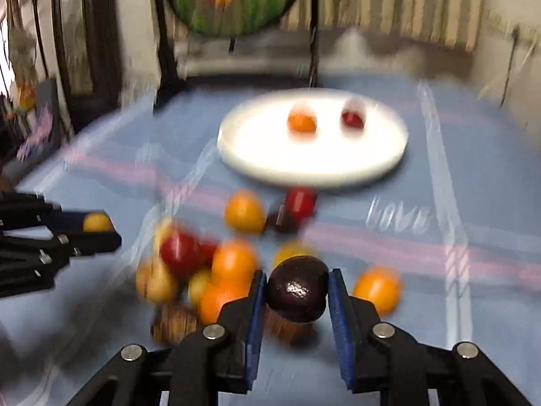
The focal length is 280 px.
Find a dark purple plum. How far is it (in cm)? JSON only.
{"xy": [297, 288], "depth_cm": 11.8}
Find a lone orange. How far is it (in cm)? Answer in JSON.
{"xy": [377, 288], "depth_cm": 19.0}
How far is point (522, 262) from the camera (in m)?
0.209
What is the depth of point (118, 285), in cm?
21.9
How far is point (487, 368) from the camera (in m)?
0.054
